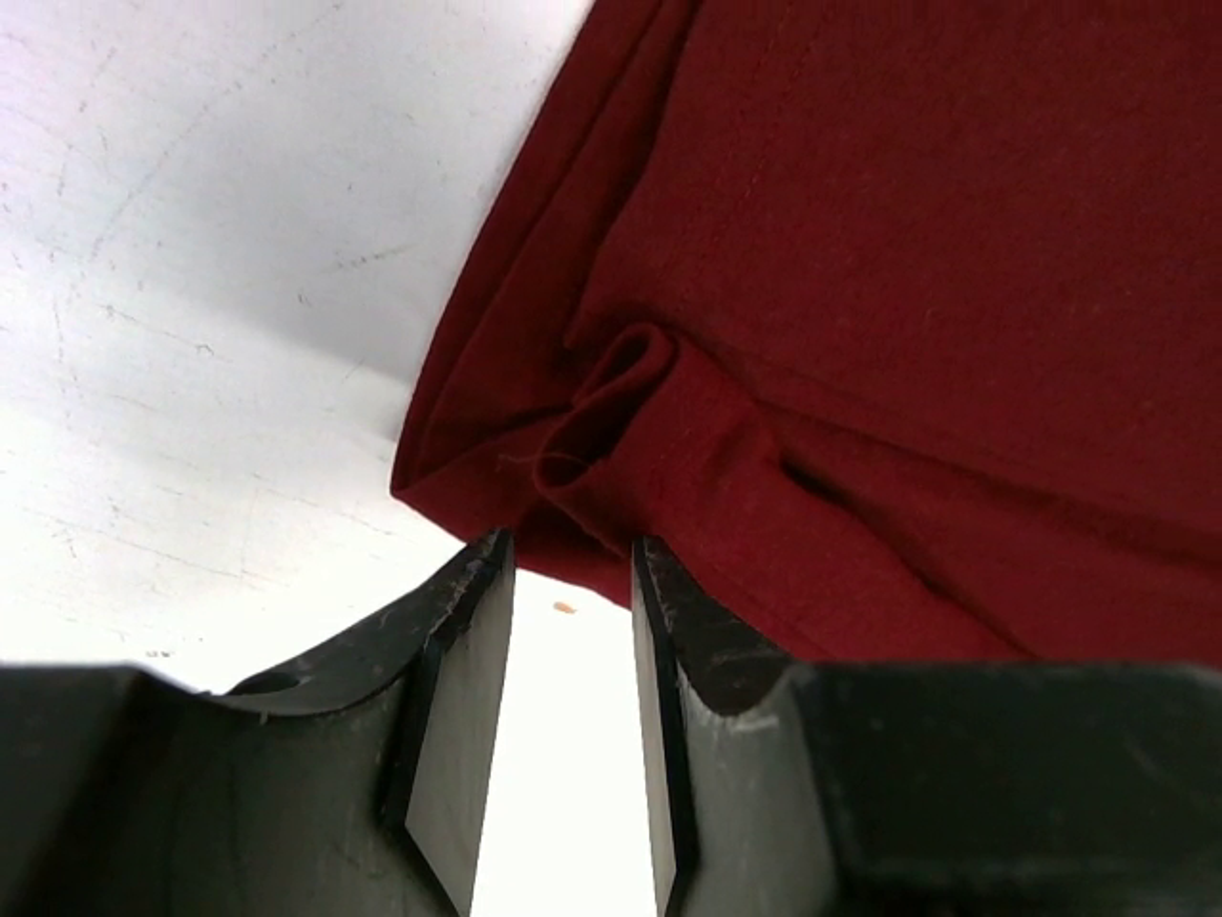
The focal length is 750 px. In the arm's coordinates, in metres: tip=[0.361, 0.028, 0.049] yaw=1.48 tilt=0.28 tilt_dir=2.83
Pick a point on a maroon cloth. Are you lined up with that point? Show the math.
Maroon cloth: pixel (837, 304)
Going straight down, the gripper lands at: (568, 526)
Gap right in the picture ≈ 0.056 m
Gap up in the picture ≈ 0.038 m
Picture right, in the arm's axes = (cos(yaw), sin(yaw)) = (cos(1.48), sin(1.48)) = (0.091, 0.996)
Picture up, in the arm's axes = (-sin(yaw), cos(yaw)) = (-0.996, 0.091)
Move = gap right × picture right + gap up × picture up = 0.056 × (0.091, 0.996) + 0.038 × (-0.996, 0.091) = (-0.033, 0.059) m
Target = tip + move = (0.361, 0.028) + (-0.033, 0.059) = (0.328, 0.087) m
Length of the move = √((-0.033)² + 0.059²) = 0.068 m
Lined up (within 0.02 m)? 0.068 ≥ 0.02, so no
